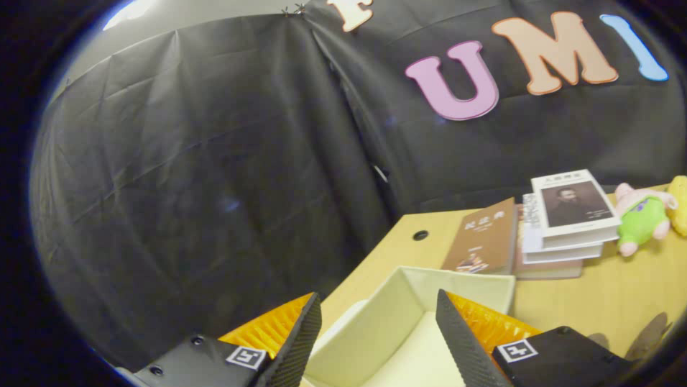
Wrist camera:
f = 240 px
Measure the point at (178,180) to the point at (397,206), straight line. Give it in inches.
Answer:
Close to 37in.
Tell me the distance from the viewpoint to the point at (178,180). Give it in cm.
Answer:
62cm from the camera.
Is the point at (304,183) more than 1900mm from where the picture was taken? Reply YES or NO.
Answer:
NO
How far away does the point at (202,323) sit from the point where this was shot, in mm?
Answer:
558mm, roughly.
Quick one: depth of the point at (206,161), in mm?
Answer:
Roughly 687mm.
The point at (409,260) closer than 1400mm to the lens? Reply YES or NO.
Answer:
YES
